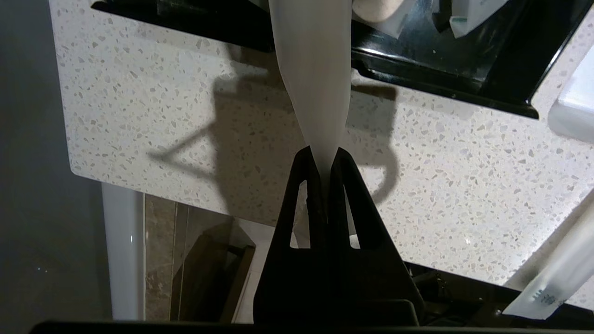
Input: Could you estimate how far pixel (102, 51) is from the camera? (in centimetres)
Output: About 19.7 cm
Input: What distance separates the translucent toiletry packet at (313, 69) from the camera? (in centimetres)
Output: About 10.5 cm
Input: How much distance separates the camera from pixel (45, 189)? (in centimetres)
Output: About 100.6 cm
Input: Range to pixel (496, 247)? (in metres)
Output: About 0.231 m
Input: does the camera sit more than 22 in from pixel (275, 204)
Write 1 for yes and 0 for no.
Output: 0
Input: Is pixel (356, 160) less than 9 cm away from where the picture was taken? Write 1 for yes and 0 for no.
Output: 0
